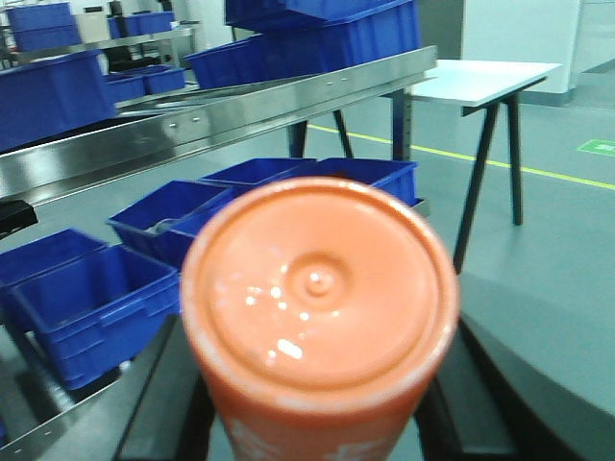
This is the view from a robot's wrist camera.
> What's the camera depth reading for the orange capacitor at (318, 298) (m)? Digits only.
0.08
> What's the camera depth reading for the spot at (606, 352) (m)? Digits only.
1.78
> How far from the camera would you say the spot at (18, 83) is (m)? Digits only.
0.94
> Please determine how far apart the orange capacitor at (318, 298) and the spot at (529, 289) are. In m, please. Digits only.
2.34
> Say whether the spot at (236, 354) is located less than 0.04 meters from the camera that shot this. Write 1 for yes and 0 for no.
0
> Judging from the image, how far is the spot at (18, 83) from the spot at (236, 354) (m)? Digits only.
1.07
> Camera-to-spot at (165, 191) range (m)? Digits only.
1.80
